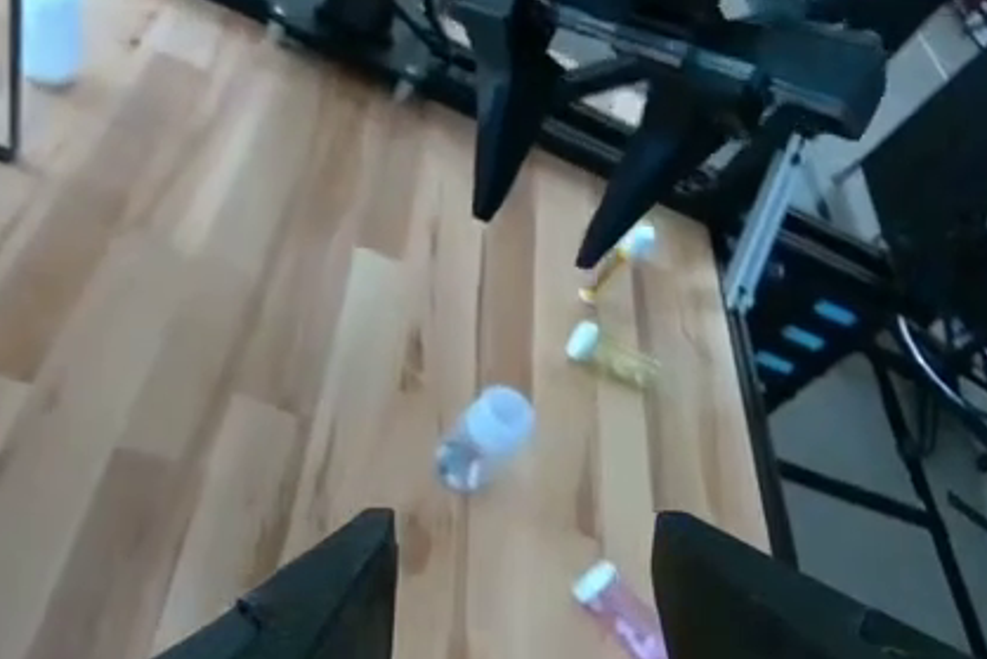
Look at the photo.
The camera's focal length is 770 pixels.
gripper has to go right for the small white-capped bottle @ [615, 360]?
Yes.

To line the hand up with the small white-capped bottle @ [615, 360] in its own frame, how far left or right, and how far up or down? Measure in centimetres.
9.1 centimetres right, 9.4 centimetres down.

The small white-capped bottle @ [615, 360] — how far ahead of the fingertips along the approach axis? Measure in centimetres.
43.0 centimetres.

